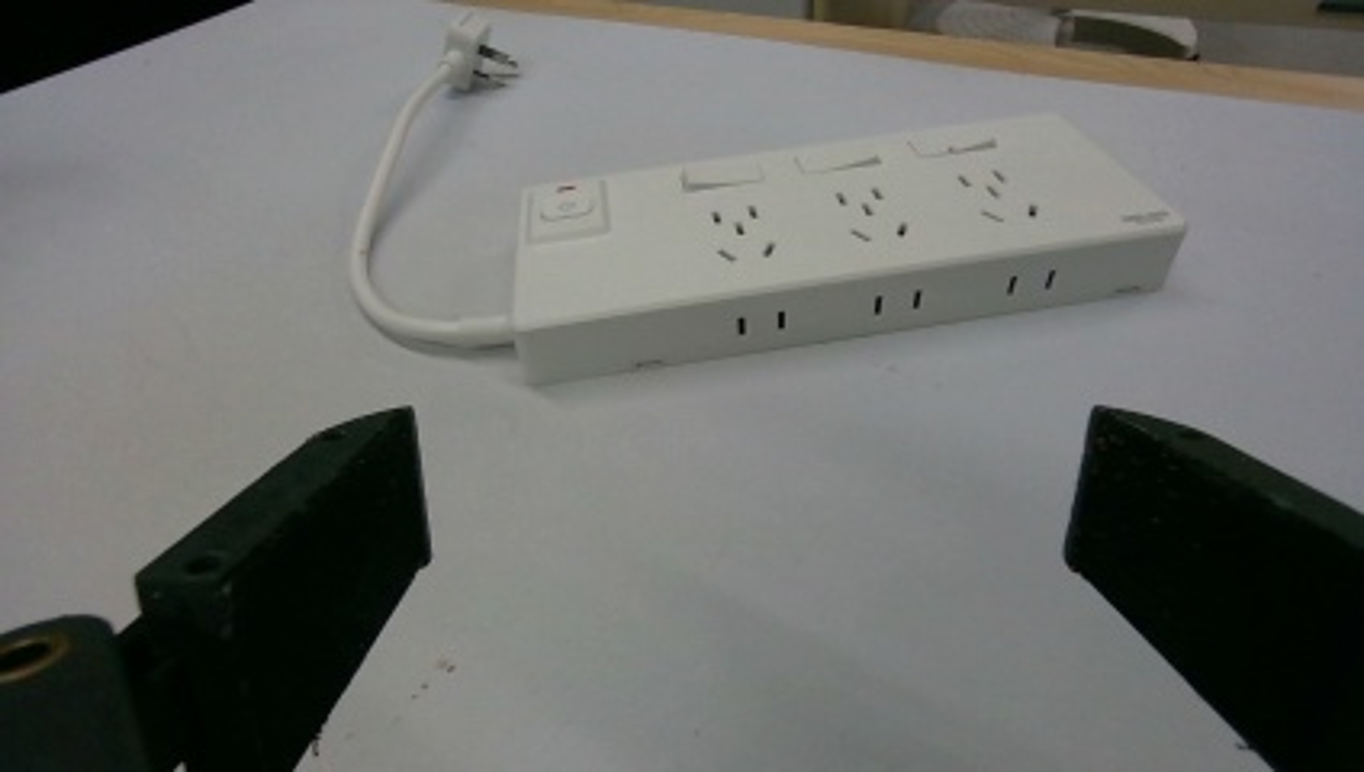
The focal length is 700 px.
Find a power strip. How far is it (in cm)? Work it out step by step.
Location: (802, 246)
Edge pixels: (517, 288), (1153, 193)
Apparent size = √((1153 - 517)² + (288 - 193)²) = 643 px
Real size ≈ 21.2 cm
Depth = focal length × real size / apparent size = 700 × 21.2 / 643 = 23.1 cm
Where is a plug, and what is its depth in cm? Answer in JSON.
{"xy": [471, 53], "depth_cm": 38.5}
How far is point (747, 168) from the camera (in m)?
0.263
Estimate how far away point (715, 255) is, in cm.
22.7
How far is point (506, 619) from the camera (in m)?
0.168
